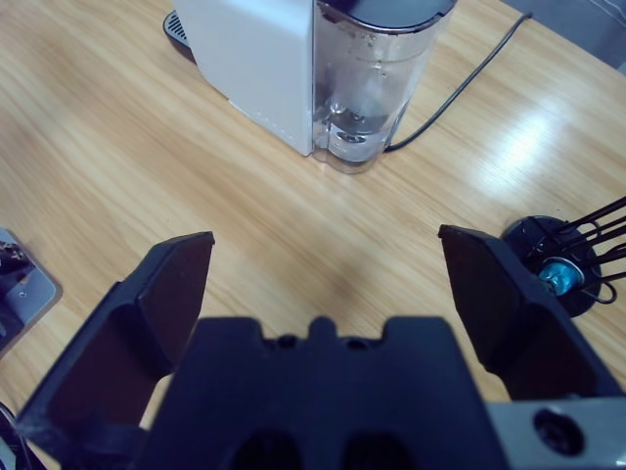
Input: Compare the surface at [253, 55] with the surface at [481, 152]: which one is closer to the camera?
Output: surface at [253, 55]
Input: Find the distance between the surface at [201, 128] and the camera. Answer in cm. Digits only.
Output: 34.5
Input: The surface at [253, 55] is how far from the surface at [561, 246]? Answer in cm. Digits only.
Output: 35.6
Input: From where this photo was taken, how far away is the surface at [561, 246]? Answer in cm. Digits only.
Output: 30.1
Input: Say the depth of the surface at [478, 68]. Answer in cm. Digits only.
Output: 38.9
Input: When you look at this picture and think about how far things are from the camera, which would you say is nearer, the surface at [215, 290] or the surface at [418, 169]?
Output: surface at [215, 290]
